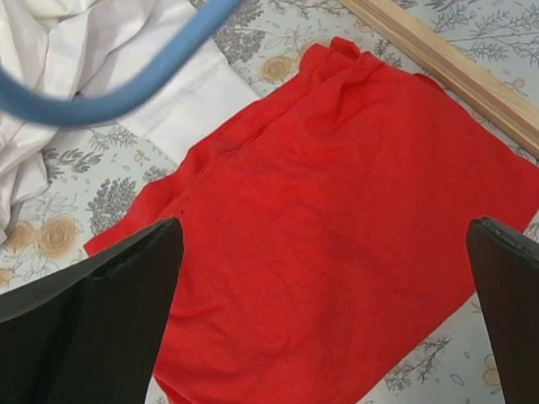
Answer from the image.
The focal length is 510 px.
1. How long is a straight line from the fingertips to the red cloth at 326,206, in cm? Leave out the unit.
25
